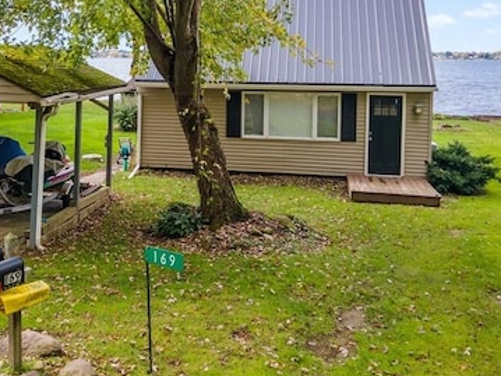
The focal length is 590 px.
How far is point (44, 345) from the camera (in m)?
5.05
